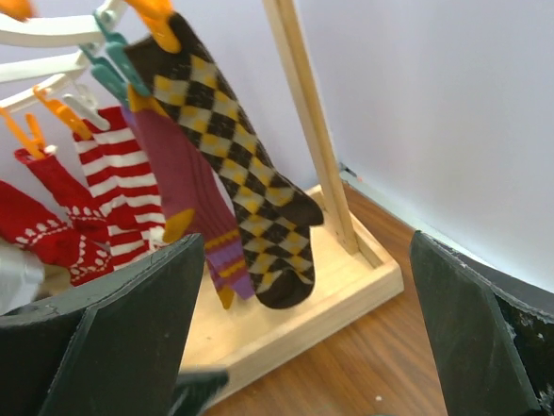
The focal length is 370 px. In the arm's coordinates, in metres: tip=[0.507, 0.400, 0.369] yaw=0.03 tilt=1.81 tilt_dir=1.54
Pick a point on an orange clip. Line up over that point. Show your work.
Orange clip: at (63, 112)
Going straight down, the gripper lands: below the picture
Offset right in the picture ≈ -0.283 m
Offset up in the picture ≈ 0.276 m
Picture right, in the arm's axes = (cos(yaw), sin(yaw)) = (cos(0.03), sin(0.03)) = (1.000, 0.030)
Picture up, in the arm's axes = (-sin(yaw), cos(yaw)) = (-0.030, 1.000)
Move = offset right * picture right + offset up * picture up = -0.283 * (1.000, 0.030) + 0.276 * (-0.030, 1.000) = (-0.291, 0.268) m
Target = tip + move = (0.507, 0.400) + (-0.291, 0.268) = (0.216, 0.668) m
Length of the move = sqrt((-0.291)^2 + 0.268^2) = 0.396 m
Lined up before moving (within 0.02 m)? 0.396 >= 0.02, so no
